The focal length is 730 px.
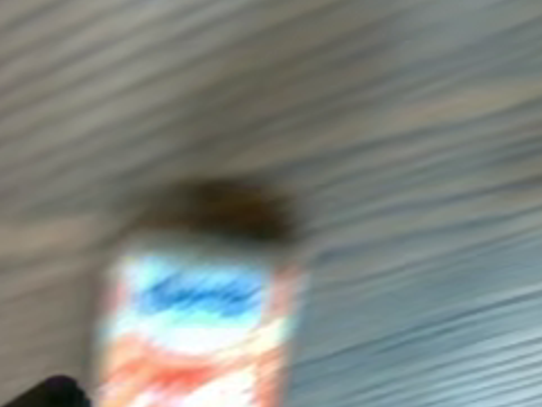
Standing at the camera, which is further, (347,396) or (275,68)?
(347,396)

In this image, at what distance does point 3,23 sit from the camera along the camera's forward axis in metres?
0.215

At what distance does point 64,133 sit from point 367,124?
0.087 m

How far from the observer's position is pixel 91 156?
0.738 feet

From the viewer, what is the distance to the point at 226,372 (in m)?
0.212

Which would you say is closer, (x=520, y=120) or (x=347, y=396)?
(x=520, y=120)

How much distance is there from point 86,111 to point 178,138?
0.088 ft

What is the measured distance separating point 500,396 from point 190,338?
106 millimetres

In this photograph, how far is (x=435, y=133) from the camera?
21.3 centimetres

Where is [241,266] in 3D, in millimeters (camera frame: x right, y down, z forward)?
(-7, 17, 206)

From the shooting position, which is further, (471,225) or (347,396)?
(347,396)

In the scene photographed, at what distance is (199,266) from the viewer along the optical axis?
0.678 feet

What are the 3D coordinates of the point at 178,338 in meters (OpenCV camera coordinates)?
(-0.024, 0.036, 0.210)

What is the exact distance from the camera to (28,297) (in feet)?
0.791

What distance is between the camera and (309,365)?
24.1 cm

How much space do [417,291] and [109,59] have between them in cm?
11.5

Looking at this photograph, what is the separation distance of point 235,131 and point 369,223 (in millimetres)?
49

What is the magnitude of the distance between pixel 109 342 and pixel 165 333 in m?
0.016

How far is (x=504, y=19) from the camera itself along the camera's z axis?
201mm

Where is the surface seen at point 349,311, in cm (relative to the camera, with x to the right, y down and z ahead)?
(2.6, 3.4, 23.4)

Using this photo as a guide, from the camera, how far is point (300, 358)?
0.788ft
